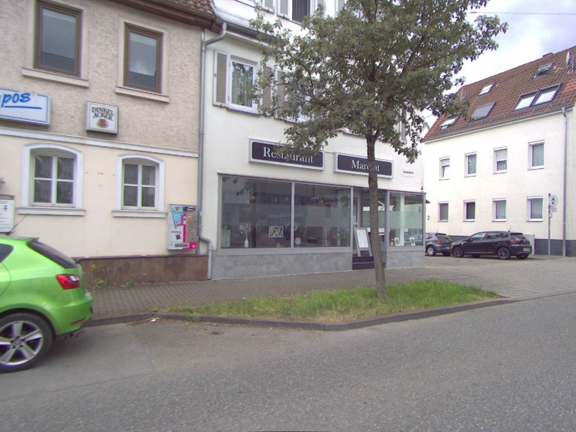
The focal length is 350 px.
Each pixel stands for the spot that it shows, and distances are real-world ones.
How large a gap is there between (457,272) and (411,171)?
3.85 meters

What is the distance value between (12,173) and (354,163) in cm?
875

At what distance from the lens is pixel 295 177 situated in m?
10.2

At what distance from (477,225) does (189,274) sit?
66.3 ft

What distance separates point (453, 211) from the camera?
79.4ft

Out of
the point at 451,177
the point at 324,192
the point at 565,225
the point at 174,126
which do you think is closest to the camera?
the point at 174,126

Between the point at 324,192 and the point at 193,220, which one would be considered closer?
the point at 193,220

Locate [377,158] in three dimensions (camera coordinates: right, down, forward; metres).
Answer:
(3.05, -1.86, 12.05)

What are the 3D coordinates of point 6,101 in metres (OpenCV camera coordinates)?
(-5.47, -2.14, 6.96)

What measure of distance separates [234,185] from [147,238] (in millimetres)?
6406

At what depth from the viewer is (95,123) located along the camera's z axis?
25.1 feet

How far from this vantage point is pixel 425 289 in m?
7.85

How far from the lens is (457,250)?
1987 cm

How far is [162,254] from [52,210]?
2386 mm

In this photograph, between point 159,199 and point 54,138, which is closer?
point 54,138

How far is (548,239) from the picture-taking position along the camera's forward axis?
19204mm

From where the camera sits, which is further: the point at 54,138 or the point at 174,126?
the point at 174,126

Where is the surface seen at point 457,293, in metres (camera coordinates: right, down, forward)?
(3.55, 1.56, 7.37)

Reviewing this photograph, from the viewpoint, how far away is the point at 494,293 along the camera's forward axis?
319 inches

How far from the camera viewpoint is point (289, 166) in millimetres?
10275

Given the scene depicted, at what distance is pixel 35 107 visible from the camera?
7147 mm

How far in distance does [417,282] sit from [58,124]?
28.1 feet

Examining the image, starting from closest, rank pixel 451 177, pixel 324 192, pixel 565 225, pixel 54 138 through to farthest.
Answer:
pixel 54 138 < pixel 324 192 < pixel 565 225 < pixel 451 177
